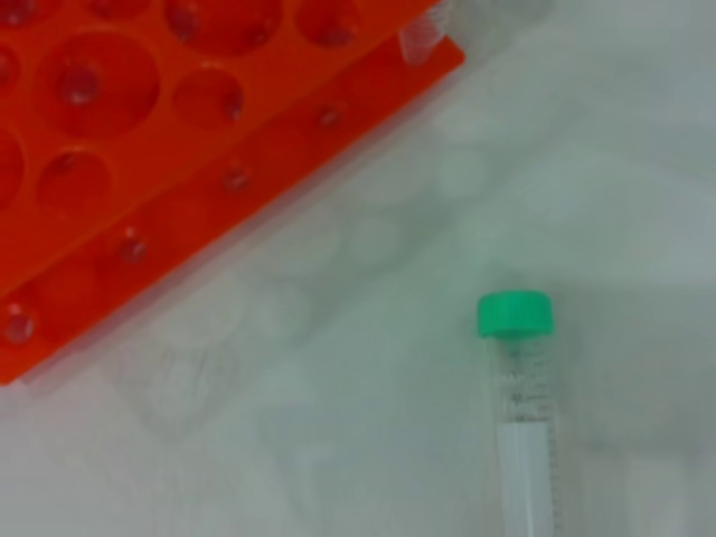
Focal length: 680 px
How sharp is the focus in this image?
Soft and somewhat blurry
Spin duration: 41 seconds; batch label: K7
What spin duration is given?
The spin duration is 41 seconds.
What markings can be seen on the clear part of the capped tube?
It has small graduation lines along its side and a whitish blank panel.
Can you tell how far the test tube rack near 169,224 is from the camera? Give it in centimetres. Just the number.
18.3
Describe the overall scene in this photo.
A red-orange rack with round holes sits at the upper left on a pale, slightly reflective surface, with the tip of a clear tube visible near its corner. At the lower right lies a clear plastic tube with a green cap, partly cut off by the bottom edge. The rest of the surface is mostly empty, with faint shadows and reflections.
